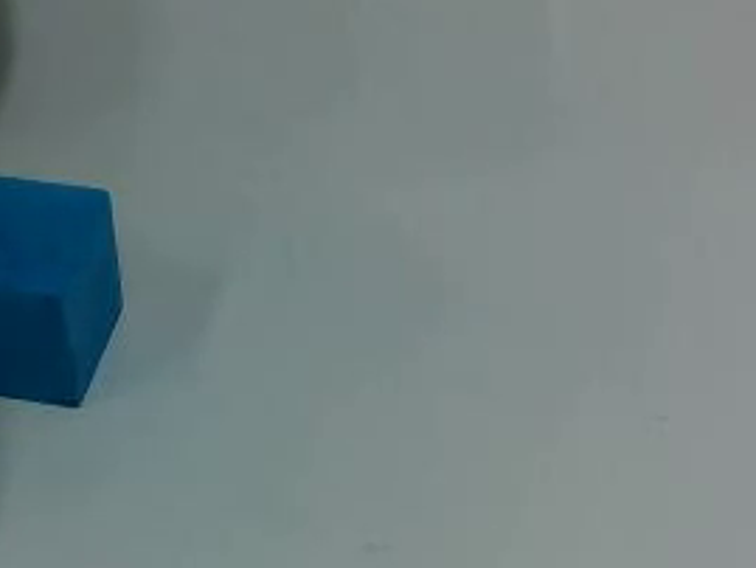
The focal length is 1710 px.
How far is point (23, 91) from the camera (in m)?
0.646
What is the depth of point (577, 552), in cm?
48.7
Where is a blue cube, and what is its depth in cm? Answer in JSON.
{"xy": [15, 274], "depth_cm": 50.7}
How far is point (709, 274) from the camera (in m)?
0.556
